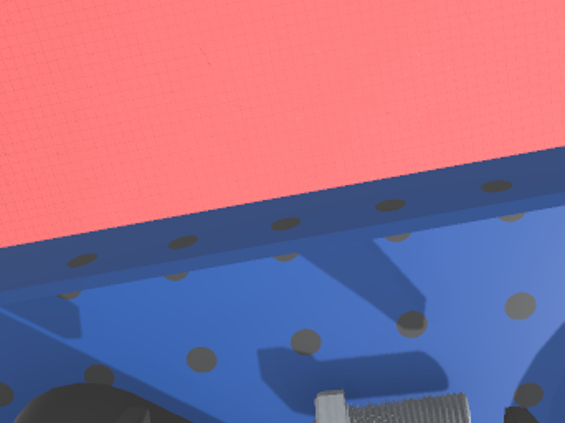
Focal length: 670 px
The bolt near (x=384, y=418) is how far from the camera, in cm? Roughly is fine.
14cm
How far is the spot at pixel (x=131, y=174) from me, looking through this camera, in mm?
1078mm
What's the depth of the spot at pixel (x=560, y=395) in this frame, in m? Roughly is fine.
0.14m
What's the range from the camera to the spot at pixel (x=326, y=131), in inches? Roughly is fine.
41in
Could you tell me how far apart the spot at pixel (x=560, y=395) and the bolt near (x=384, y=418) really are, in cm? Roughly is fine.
4cm
